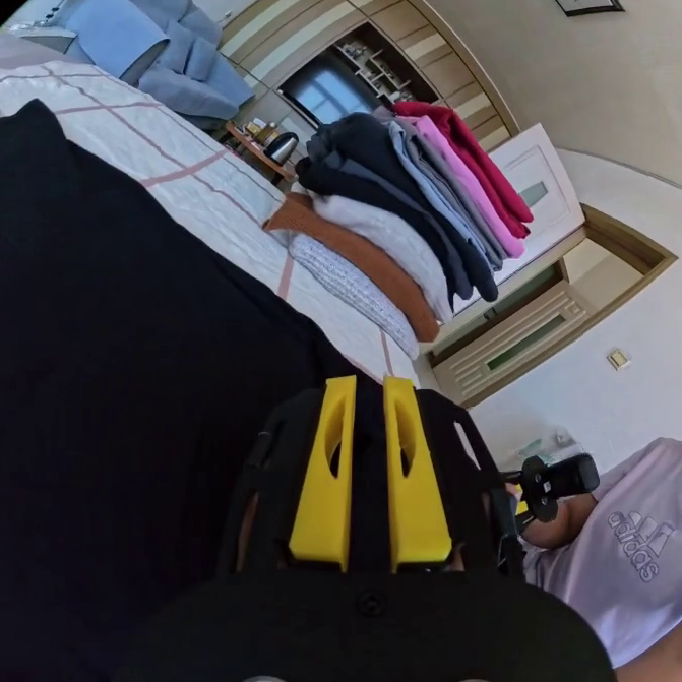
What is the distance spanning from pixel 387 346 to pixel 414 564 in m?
0.445

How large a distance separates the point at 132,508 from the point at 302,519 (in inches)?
3.33

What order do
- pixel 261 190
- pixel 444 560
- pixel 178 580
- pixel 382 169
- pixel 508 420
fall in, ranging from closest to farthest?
pixel 444 560 → pixel 178 580 → pixel 382 169 → pixel 261 190 → pixel 508 420

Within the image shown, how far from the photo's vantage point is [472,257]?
0.433m

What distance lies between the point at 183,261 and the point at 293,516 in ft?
0.685

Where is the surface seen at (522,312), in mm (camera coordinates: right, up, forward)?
(2420, 453, 3345)

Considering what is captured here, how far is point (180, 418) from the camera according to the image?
13.3 cm

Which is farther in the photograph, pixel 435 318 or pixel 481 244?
pixel 435 318

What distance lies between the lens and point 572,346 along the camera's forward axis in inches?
54.96

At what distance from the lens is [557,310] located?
9.629 ft

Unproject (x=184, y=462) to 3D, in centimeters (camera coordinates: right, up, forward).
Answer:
(-7.8, -5.7, 12.0)

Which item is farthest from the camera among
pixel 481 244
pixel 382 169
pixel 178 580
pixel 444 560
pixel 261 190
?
pixel 261 190

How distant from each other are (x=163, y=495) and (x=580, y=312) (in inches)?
152.26

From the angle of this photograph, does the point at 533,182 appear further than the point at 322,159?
Yes

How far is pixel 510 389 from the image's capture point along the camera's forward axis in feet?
5.142

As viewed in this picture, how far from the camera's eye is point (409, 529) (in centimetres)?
5.9

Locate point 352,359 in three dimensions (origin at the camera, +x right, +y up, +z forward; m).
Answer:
(0.014, -0.023, 0.358)

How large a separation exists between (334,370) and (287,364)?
0.058m

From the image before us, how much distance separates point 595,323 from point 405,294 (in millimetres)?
1703

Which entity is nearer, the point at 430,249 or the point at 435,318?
the point at 430,249

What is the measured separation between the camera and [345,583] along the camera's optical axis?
0.142 feet

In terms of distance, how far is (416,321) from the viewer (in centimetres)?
52.0

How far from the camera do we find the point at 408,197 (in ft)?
1.205
